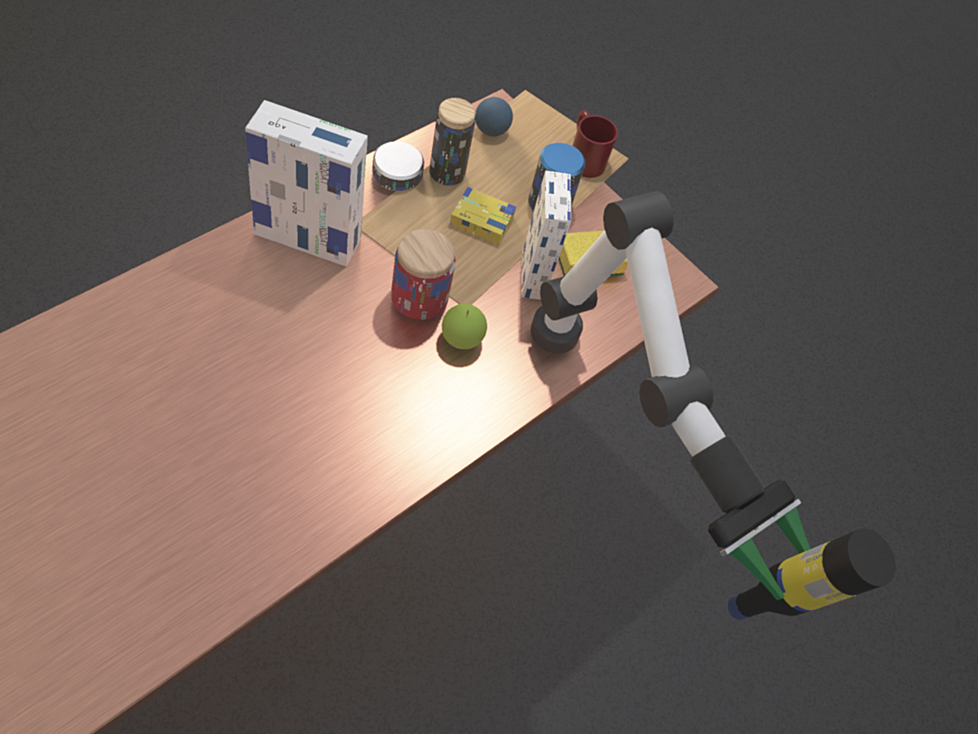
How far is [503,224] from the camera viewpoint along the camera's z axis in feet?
5.056

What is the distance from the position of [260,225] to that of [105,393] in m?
0.346

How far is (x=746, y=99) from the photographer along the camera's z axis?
2839 mm

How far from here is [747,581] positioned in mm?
2005

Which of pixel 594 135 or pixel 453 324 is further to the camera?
pixel 594 135

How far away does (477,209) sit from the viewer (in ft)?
5.087

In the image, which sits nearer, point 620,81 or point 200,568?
point 200,568

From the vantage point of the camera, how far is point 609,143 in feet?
5.251

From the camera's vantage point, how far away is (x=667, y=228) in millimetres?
1151

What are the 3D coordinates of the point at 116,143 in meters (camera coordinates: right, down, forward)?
(-0.925, -0.554, 2.378)

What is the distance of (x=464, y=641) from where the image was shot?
184.6 centimetres

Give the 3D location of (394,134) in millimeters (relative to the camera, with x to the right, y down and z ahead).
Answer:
(-250, -619, 2542)

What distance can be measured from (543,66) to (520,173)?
1.260 metres

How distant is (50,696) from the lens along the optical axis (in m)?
1.093

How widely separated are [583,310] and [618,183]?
1.269 metres

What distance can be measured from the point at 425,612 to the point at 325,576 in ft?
0.684

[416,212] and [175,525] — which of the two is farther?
[416,212]

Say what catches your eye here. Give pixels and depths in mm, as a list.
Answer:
- bottle (821, 577): 998 mm
- mug (592, 149): 1608 mm
